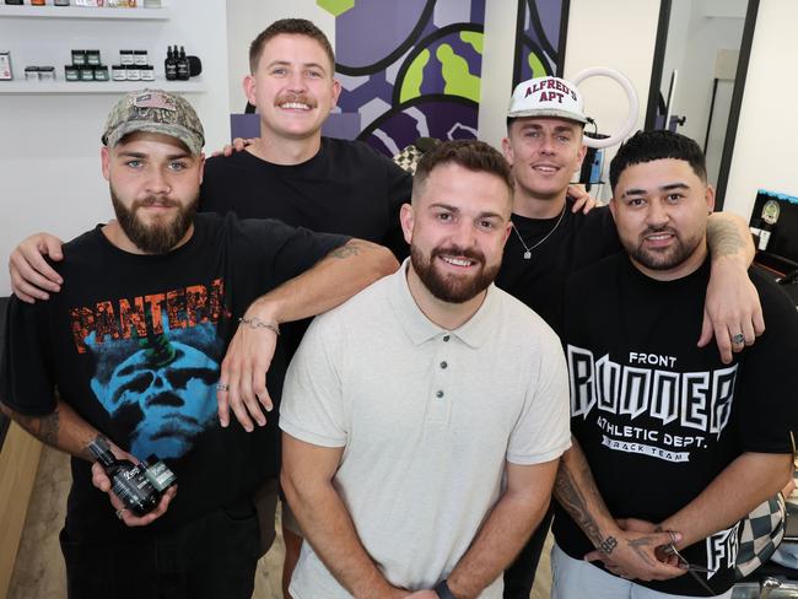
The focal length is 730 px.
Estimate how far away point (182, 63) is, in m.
4.03
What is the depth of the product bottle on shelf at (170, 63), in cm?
402.3
